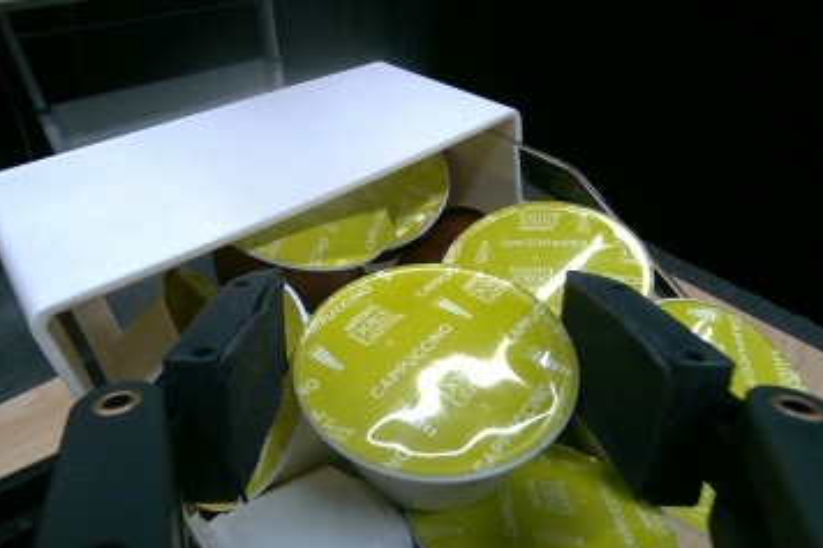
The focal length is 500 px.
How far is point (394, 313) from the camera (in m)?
0.090
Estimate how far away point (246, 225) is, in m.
0.107
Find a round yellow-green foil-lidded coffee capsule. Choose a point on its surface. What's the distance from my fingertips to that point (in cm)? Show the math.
Where the fingertips would meet: at (417, 311), depth ≈ 11.4 cm
Round yellow-green foil-lidded coffee capsule: at (535, 239), depth ≈ 13.6 cm
Forward = object depth − fingertip depth = 13.6 − 11.4 = 2.2 cm
Right of the fingertips ≈ 3.4 cm
Down from the fingertips ≈ -1.8 cm
Distance = √(forward² + right² + down²) = √(2.2² + 3.4² + (-1.8)²) = 4.4 cm
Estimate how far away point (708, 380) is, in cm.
6.6
